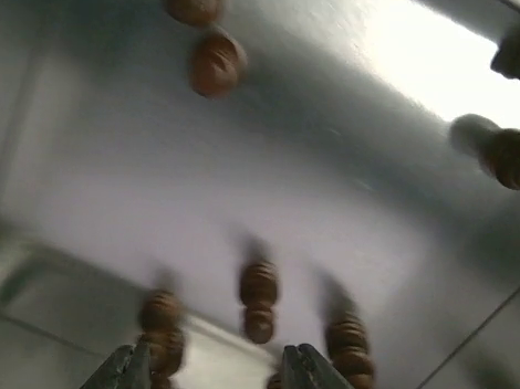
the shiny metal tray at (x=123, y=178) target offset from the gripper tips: Left 3.2 centimeters / up 0.6 centimeters / forward 8.4 centimeters
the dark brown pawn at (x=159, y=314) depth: 18.2 centimeters
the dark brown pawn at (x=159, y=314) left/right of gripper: Left
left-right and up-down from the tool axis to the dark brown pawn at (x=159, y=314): Left 2.0 centimeters / down 4.6 centimeters
